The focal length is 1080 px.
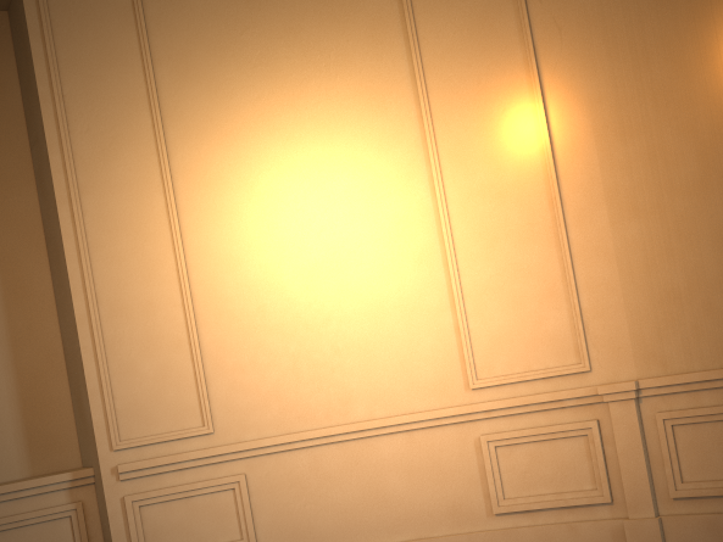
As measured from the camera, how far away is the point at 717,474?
5.27 meters

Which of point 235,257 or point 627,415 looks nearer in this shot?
point 627,415

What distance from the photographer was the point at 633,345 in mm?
5547

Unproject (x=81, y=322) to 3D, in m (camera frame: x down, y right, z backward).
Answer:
(0.29, -1.58, -6.21)

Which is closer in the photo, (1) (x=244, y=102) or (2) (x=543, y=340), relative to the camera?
(2) (x=543, y=340)

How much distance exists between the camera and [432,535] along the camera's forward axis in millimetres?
6069

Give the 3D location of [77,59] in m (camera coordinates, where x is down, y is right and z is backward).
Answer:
(-1.21, -1.63, -6.39)

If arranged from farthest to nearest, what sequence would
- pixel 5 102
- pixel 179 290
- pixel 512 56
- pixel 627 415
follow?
pixel 5 102
pixel 179 290
pixel 512 56
pixel 627 415

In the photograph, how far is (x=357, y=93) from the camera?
630cm

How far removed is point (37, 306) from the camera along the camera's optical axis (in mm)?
6653

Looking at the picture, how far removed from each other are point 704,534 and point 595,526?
1.96ft

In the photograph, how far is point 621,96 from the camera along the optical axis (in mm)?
5549

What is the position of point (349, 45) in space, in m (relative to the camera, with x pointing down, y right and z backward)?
(-1.29, -0.07, -6.32)

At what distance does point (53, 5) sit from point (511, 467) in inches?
146

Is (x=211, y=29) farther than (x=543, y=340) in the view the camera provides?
Yes

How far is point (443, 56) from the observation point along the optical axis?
6.12m

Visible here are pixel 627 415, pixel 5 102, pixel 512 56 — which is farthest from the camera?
pixel 5 102

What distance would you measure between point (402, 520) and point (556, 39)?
9.18 feet

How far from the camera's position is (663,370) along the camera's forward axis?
545 centimetres

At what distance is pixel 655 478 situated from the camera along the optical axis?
549 cm

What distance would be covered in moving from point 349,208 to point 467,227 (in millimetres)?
711

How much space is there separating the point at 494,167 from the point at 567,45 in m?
0.75

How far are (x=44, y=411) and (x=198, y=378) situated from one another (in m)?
1.04
